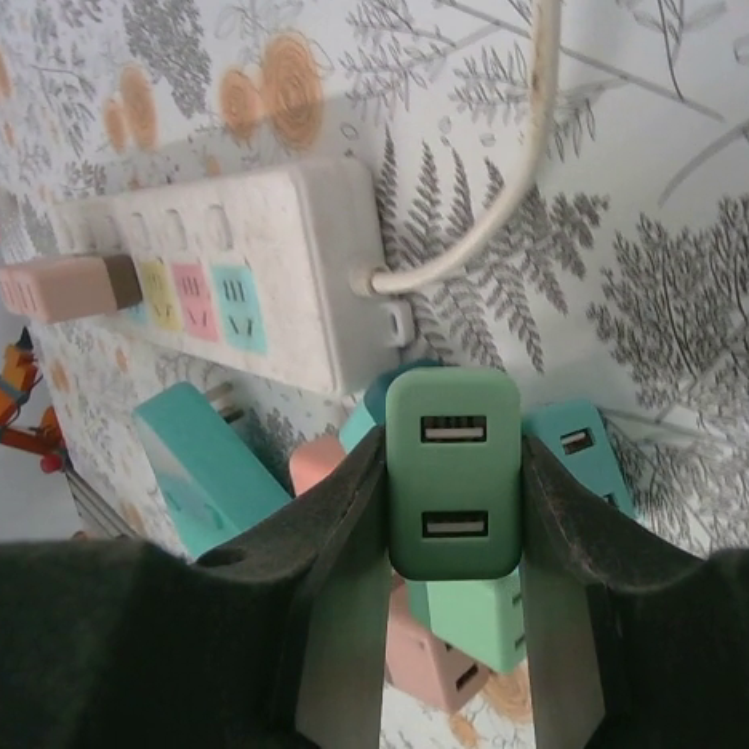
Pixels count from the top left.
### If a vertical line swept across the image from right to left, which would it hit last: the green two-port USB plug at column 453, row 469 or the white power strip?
the white power strip

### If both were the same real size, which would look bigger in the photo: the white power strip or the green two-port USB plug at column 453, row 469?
the green two-port USB plug

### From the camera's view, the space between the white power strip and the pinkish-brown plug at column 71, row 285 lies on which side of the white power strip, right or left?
left

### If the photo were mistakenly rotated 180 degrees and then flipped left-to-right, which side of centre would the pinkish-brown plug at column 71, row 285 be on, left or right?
left

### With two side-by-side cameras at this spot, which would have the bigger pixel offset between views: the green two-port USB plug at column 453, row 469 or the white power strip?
the green two-port USB plug

